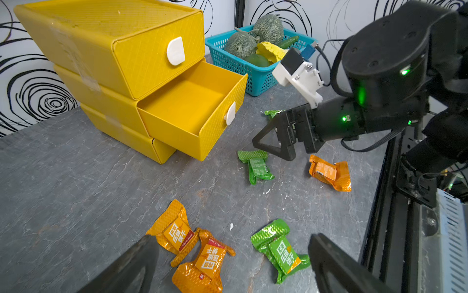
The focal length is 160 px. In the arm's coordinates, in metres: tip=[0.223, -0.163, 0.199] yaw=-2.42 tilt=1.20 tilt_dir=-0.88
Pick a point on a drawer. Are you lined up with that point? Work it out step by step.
Drawer: at (182, 112)
Spot straight below the gripper: (224, 279)
Error right in the image: about -0.096 m
Error up in the image: about 0.251 m
Image right, in the arm's axes = (cos(yaw), sin(yaw)) = (cos(-2.42), sin(-2.42)) = (-0.751, -0.661)
Image up, in the arm's axes = (-sin(yaw), cos(yaw)) = (0.661, -0.751)
Move = error right * image right + error up * image up = -0.096 * (-0.751, -0.661) + 0.251 * (0.661, -0.751) = (0.238, -0.125) m
Goal = tip + move = (0.223, -0.163) + (0.238, -0.125) = (0.461, -0.288) m
Distance to move = sqrt(0.238^2 + (-0.125)^2) = 0.269 m
Lined up (within 0.02 m)? 0.269 >= 0.02, so no
